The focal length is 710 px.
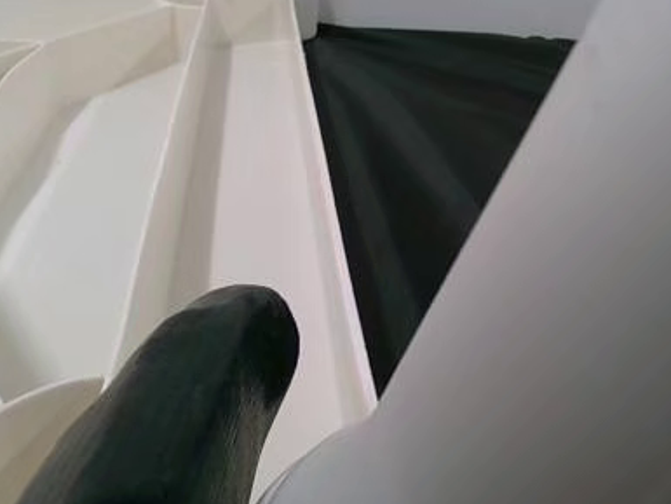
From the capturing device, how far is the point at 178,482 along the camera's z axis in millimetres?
66

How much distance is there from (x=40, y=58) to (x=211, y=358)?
338 mm

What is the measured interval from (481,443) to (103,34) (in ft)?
1.287

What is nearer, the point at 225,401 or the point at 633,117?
the point at 633,117

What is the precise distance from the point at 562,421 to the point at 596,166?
2.2 centimetres

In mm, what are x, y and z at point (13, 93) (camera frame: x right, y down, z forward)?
(-149, -74, 339)

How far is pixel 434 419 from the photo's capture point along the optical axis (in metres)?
0.064

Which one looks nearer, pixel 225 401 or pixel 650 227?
pixel 650 227

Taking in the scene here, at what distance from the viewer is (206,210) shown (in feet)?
0.935

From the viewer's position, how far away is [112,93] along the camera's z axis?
1.316 ft

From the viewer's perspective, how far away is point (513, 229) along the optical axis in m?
0.058

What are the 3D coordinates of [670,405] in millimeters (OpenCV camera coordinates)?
(27, 12, 55)

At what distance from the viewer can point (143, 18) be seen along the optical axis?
0.417 metres

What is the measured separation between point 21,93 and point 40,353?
174mm

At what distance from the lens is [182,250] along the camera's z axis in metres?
0.262

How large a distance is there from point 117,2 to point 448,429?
44.7 cm

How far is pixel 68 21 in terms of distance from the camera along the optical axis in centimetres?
44.5

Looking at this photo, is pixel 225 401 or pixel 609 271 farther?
pixel 225 401

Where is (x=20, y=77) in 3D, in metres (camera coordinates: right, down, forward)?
(-0.150, -0.083, 0.348)

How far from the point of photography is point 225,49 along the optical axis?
1.442ft

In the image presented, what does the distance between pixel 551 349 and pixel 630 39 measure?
0.98 inches
